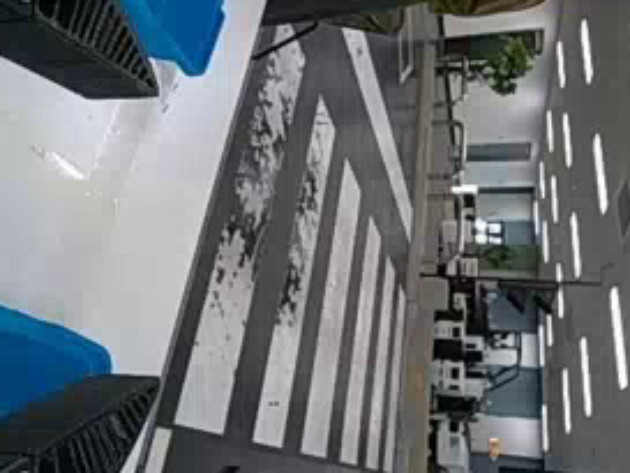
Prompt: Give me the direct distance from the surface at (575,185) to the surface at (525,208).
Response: 84 centimetres

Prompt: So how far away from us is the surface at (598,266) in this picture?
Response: 656 centimetres

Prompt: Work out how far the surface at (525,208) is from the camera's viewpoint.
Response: 768 centimetres

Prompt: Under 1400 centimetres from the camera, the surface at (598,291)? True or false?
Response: true

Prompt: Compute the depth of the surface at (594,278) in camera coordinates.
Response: 674 centimetres

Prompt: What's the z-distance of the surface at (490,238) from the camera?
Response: 786 centimetres

